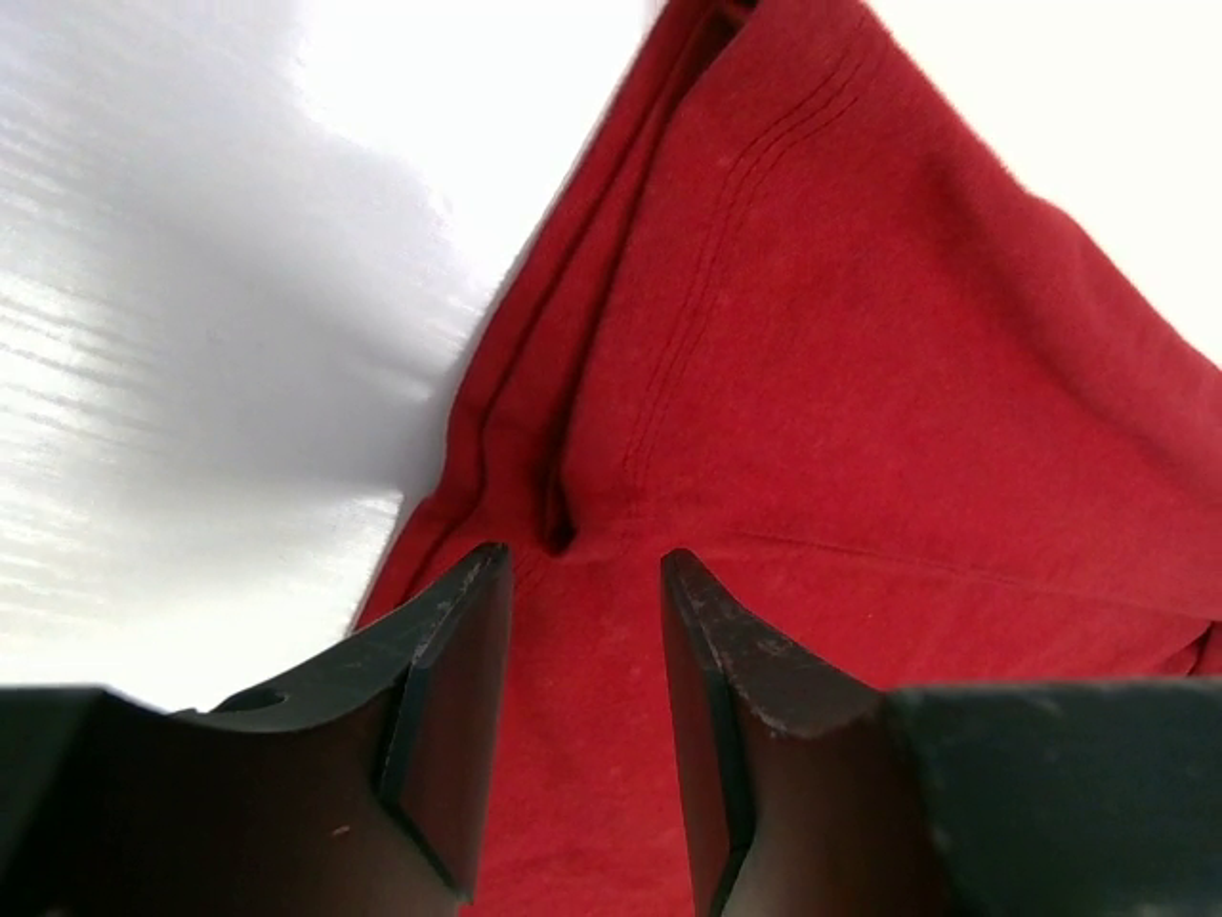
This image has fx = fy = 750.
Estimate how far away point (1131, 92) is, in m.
0.19
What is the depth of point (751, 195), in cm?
14.4
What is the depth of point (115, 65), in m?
0.10
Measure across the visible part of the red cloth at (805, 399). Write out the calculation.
Actual size ≈ 20.6 cm
Edge pixels: (372, 598), (1108, 262)
Size in the image = sqrt((1108 - 372)^2 + (598 - 262)^2) = 809 px
